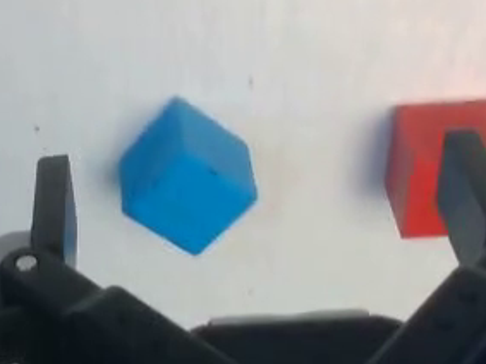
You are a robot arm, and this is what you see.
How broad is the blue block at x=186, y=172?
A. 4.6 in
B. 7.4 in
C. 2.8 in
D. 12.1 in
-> C.
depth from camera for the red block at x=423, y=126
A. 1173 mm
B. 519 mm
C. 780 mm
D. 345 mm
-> B.
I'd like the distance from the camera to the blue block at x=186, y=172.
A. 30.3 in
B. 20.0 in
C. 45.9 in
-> B.
